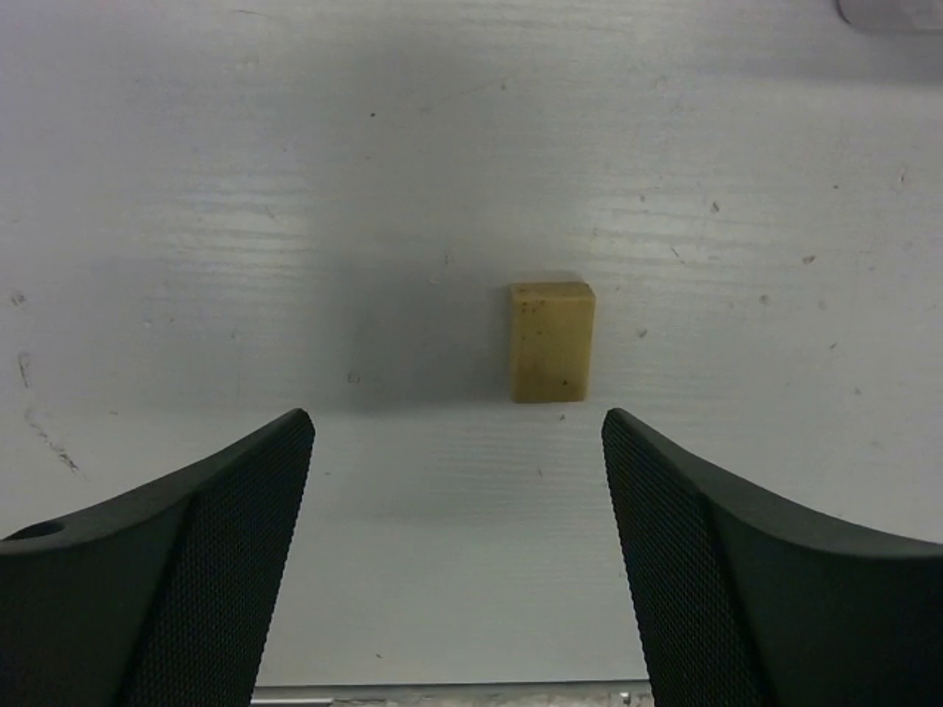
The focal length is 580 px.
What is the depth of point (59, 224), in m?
0.147
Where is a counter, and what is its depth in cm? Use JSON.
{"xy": [221, 177], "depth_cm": 14.3}
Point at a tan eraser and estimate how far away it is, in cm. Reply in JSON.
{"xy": [553, 342], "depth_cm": 15.6}
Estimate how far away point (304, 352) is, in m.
0.166
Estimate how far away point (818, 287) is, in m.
0.164
